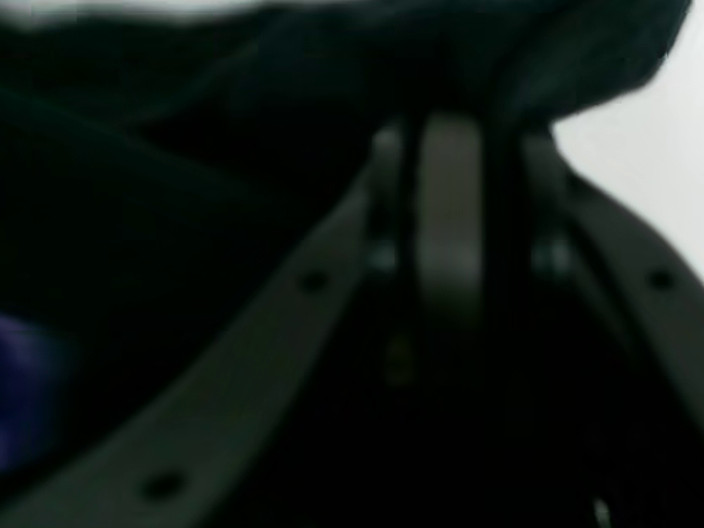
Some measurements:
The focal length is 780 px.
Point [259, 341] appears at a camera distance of 0.080 metres.
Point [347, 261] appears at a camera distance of 0.090 metres.
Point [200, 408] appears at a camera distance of 0.072 metres.
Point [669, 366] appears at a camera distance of 0.068 metres.
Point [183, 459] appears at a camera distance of 0.066 metres.
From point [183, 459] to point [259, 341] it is 0.017 metres.
